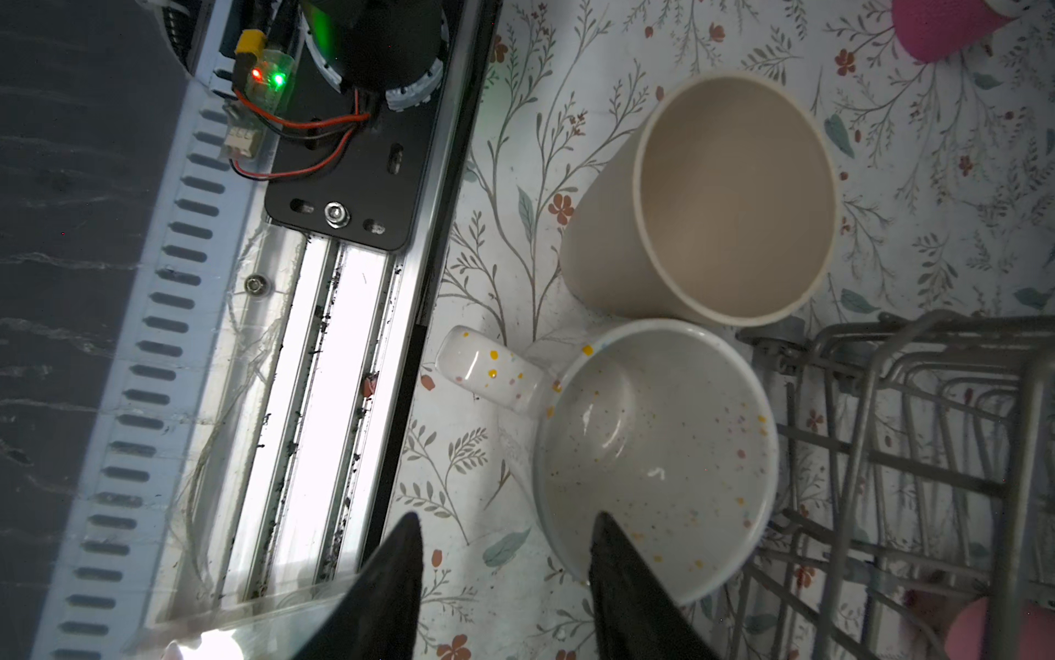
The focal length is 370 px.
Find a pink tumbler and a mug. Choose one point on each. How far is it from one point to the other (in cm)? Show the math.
Pink tumbler: at (936, 26), depth ≈ 25.7 cm
Mug: at (639, 432), depth ≈ 20.6 cm
Offset in the image plane ≈ 33.6 cm
Depth offset = 25.7 − 20.6 = 5.1 cm
Straight-line distance = √(offset in the image plane² + depth offset²) = √(33.6² + 5.1²) = 34.0 cm
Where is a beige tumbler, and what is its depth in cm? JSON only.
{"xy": [727, 216], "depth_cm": 16.1}
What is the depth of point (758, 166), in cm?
14.3
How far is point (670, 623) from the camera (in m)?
0.062
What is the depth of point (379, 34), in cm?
15.1
